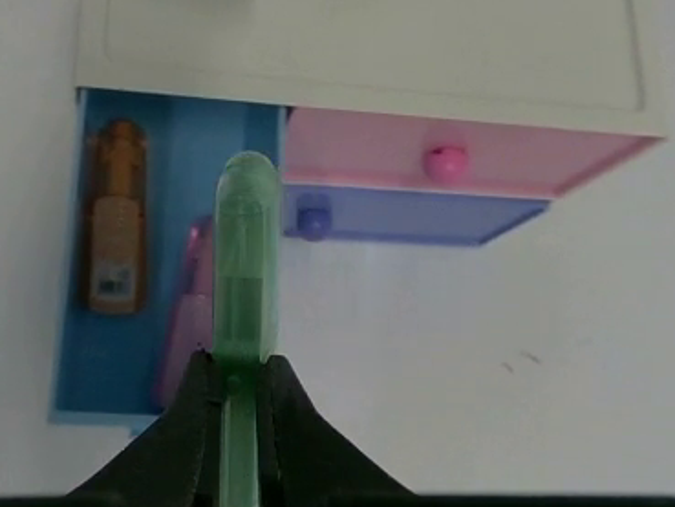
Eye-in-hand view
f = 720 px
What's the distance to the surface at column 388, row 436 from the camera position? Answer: 0.399 m.
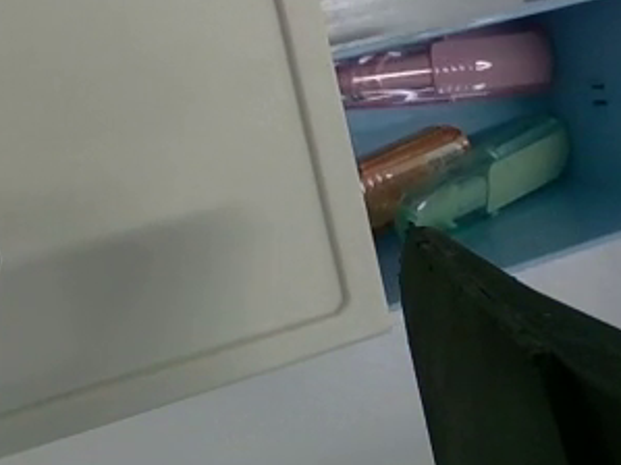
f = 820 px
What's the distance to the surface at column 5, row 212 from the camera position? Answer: 0.188 m.
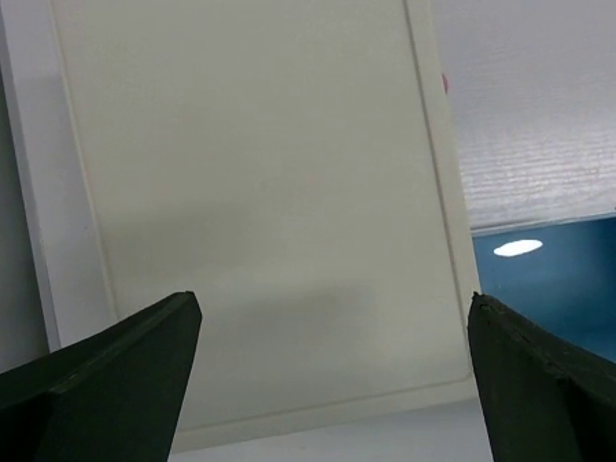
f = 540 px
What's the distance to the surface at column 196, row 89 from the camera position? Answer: 0.249 m.
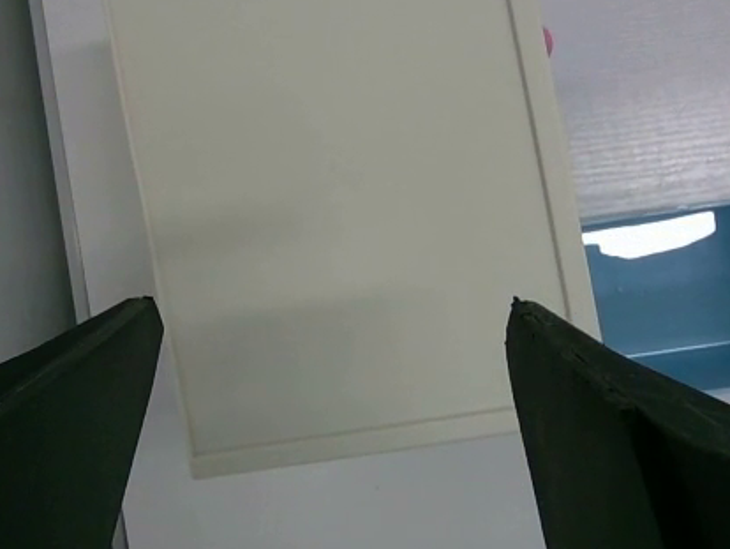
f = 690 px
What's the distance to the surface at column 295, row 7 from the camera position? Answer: 0.266 m.
